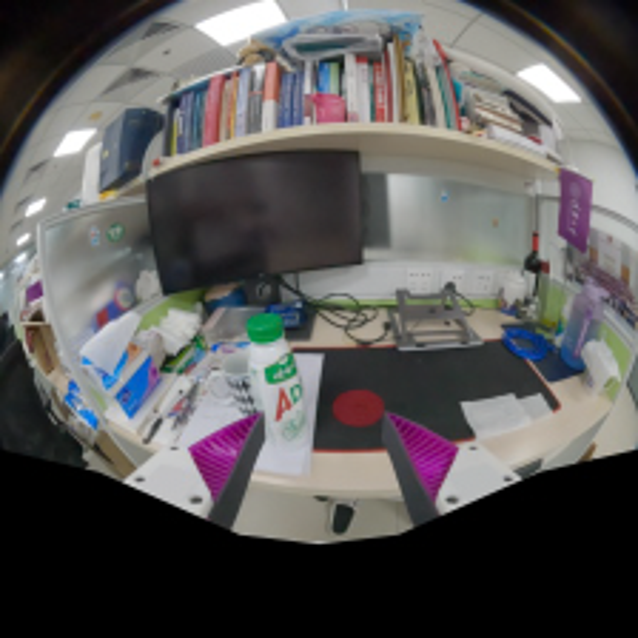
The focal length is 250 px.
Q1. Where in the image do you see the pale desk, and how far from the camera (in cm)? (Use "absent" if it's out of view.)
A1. x=320, y=491, 30.6 cm

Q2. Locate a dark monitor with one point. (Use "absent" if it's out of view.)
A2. x=257, y=215

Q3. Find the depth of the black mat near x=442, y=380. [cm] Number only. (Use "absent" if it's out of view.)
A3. 49.7

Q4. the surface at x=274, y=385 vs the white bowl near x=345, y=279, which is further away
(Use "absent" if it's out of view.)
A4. absent

